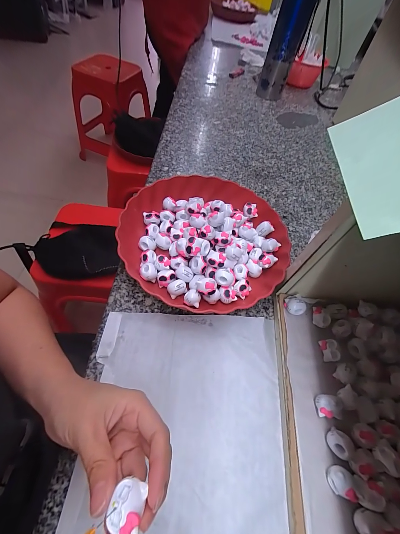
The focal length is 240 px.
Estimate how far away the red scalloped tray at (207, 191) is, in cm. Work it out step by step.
Endpoints: (117, 244), (291, 244)
Actual size ≈ 26.8 cm
Apparent size = 291 − 117 = 174 px
Depth = focal length × actual size / apparent size = 240 × 26.8 / 174 = 37.0 cm
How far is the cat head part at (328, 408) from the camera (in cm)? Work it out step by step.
Endpoints: (315, 406), (342, 406)
Actual size ≈ 3.0 cm
Apparent size = 342 − 315 = 27 px
Depth = focal length × actual size / apparent size = 240 × 3.0 / 27 = 26.7 cm
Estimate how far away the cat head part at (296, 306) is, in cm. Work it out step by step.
Endpoints: (284, 306), (306, 306)
Actual size ≈ 2.9 cm
Apparent size = 306 − 284 = 22 px
Depth = focal length × actual size / apparent size = 240 × 2.9 / 22 = 31.6 cm
